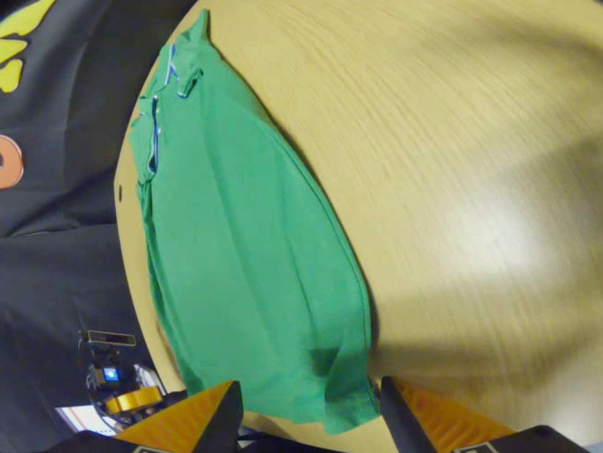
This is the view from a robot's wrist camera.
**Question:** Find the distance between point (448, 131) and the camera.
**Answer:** 10.6 centimeters

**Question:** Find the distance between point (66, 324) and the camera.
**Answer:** 88.2 centimeters

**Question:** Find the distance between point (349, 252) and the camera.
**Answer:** 14.5 centimeters

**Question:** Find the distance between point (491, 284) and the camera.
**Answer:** 9.7 centimeters

